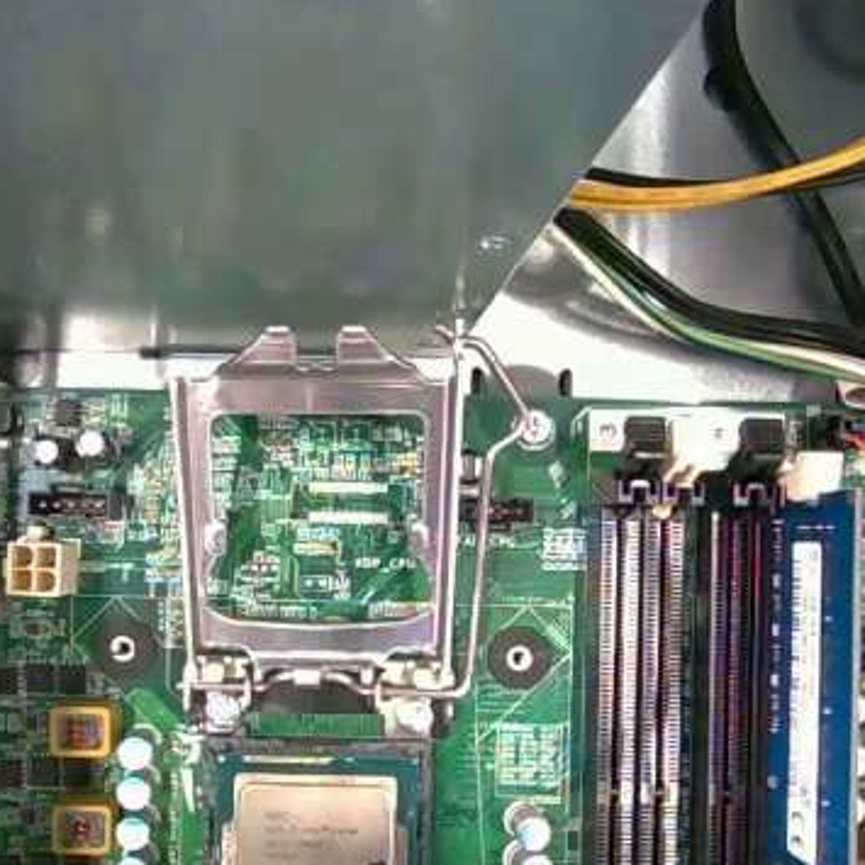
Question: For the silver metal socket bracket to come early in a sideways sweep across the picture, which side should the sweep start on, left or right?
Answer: left

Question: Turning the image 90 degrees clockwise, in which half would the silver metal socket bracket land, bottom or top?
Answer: top

